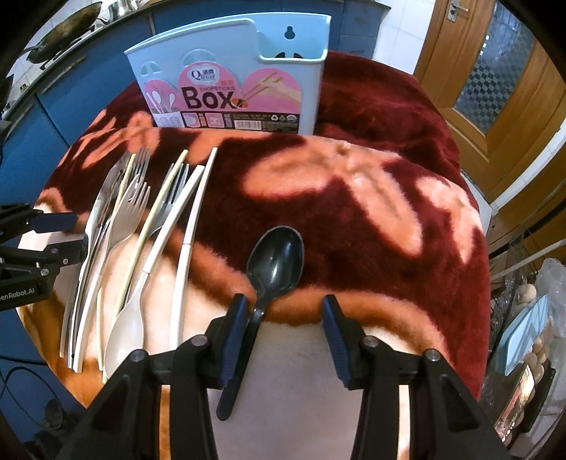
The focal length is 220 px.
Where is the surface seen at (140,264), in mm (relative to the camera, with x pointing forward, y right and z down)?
(126, -98, 13)

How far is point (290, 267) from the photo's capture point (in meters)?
0.115

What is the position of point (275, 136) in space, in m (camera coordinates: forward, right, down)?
(0.174, -0.007, -0.096)

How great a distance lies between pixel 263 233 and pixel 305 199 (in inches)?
1.51

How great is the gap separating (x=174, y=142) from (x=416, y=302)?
9.50 inches

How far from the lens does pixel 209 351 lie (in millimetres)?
70

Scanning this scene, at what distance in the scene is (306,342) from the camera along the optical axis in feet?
0.360

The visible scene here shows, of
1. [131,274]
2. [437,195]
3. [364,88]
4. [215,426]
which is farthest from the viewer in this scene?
[364,88]

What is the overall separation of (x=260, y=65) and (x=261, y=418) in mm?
231

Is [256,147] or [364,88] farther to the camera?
[364,88]

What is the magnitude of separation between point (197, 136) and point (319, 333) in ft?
0.635

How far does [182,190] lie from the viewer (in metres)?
0.140

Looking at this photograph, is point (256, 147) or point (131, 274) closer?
point (131, 274)

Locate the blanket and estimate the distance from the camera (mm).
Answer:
(371,198), 147 mm

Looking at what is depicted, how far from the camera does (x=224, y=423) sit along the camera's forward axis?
9.0cm

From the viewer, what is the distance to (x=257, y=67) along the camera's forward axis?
0.121m

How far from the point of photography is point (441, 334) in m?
0.108

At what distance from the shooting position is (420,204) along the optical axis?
14.6cm
